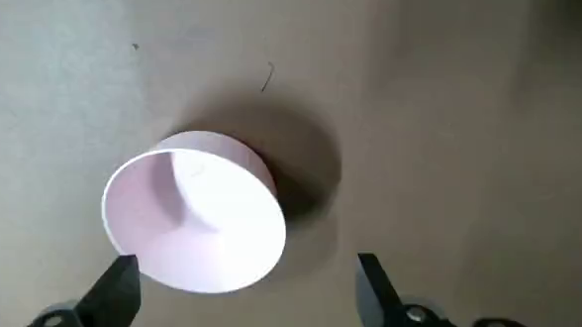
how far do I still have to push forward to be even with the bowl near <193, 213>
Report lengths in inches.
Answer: approximately 5.7 inches
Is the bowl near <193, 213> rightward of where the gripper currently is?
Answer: no
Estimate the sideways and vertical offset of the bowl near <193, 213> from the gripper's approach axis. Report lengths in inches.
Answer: 2.1 inches to the left; 1.3 inches down
